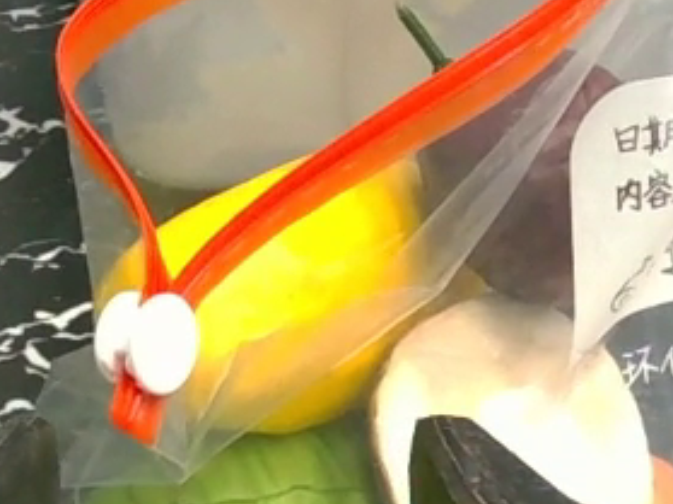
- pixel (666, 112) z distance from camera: 19.3 cm.
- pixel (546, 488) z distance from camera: 11.1 cm.
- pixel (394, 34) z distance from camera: 40.9 cm.
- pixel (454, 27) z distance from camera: 40.4 cm.
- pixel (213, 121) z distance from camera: 42.9 cm.
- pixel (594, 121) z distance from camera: 19.0 cm.
